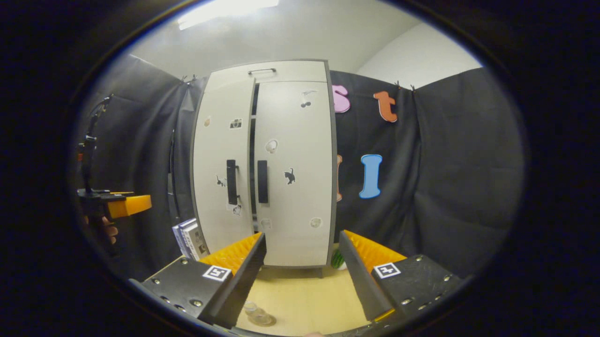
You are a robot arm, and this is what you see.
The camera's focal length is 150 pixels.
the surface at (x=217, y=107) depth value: 462 millimetres
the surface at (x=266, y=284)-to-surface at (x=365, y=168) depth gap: 395 millimetres
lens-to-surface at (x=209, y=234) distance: 472 millimetres
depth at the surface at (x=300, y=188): 474 millimetres
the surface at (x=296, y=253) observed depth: 484 millimetres
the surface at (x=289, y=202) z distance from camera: 474 millimetres
